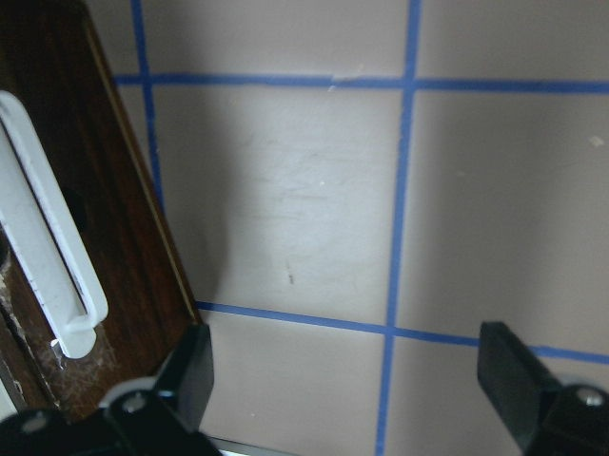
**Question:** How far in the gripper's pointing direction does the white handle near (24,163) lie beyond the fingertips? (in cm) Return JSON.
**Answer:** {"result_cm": 11.8}

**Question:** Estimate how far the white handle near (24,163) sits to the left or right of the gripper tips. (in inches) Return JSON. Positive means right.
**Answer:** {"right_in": -7.4}

